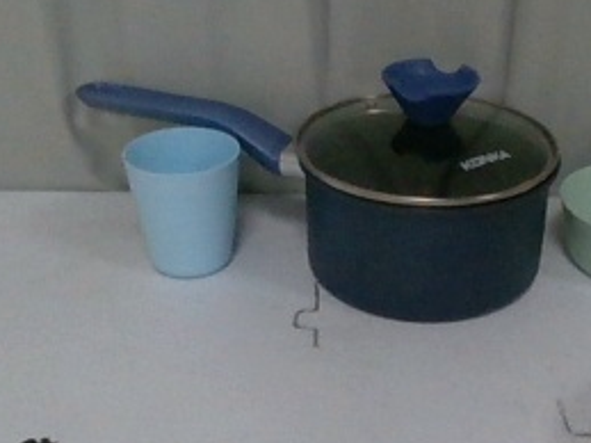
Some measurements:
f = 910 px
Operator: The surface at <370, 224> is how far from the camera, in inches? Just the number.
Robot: 21.3
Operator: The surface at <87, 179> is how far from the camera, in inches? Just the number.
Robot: 28.5
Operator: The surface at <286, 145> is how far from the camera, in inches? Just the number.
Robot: 24.8
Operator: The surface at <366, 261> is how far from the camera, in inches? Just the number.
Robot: 22.0
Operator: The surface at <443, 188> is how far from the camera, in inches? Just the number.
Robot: 20.9
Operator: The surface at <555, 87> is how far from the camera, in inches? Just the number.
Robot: 25.5
